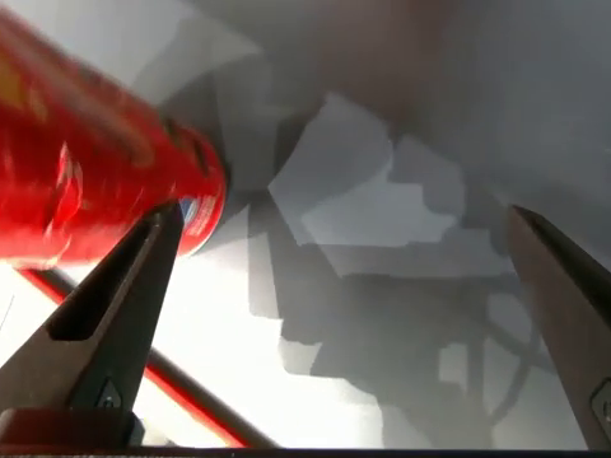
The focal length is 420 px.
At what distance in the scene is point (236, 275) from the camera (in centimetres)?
20.1

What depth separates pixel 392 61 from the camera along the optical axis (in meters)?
0.20

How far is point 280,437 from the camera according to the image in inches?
7.32

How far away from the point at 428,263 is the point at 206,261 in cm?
10.6

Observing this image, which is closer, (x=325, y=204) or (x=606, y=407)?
(x=606, y=407)

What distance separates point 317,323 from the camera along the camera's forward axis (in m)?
0.19

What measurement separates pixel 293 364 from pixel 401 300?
58 millimetres

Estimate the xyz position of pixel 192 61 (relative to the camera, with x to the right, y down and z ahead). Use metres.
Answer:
(-0.059, -0.088, 0.218)

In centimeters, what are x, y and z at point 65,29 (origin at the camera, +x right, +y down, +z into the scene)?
(-13.0, -10.8, 22.6)

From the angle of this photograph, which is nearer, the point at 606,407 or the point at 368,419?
the point at 606,407

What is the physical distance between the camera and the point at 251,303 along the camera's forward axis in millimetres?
197

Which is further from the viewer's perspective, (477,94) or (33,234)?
(477,94)

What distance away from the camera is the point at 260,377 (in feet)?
0.63

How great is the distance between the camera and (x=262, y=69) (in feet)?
0.71

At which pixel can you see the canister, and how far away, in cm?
(50, 166), 9.3 cm

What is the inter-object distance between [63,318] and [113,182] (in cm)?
4.6

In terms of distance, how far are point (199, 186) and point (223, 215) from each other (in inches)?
1.46

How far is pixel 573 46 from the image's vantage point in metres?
0.19
